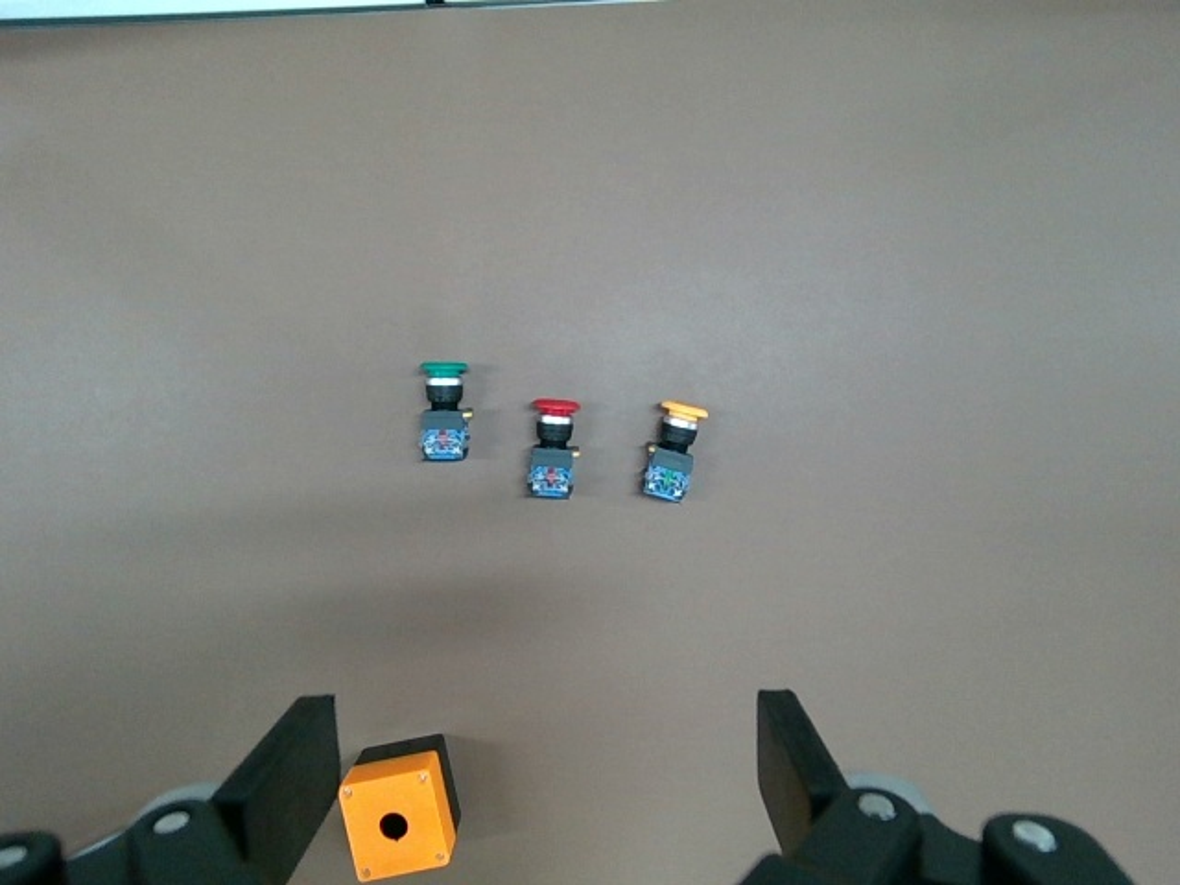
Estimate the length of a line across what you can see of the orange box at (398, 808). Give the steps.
Real size ~ 8.5 cm
Endpoints: (345, 819), (455, 797)
Apparent size = sqrt((455 - 345)**2 + (819 - 797)**2) = 112 px
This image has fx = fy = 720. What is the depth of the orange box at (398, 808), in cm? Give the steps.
Distance from the camera = focal length * real size / apparent size = 720 * 8.5 / 112 = 54.6 cm
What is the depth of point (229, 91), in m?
0.567
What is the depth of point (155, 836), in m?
0.100
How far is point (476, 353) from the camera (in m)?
0.584
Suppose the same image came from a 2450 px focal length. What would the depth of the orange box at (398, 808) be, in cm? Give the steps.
Distance from the camera = focal length * real size / apparent size = 2450 * 8.5 / 112 = 185.9 cm
